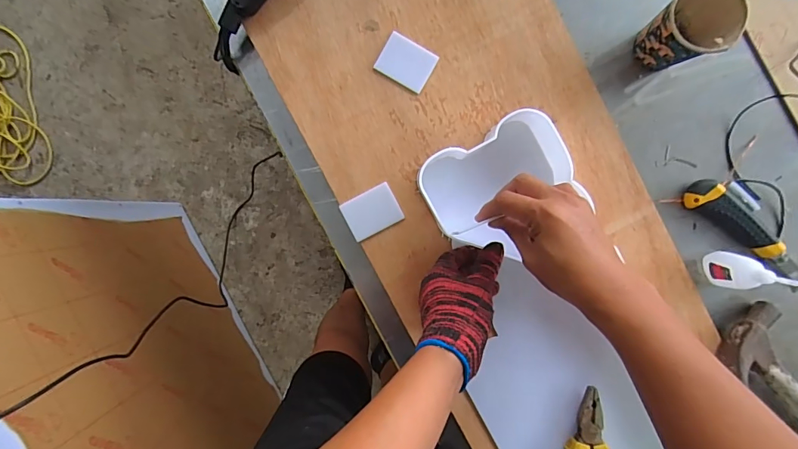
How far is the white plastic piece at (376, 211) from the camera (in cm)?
51.1
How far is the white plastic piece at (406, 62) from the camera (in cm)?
50.4
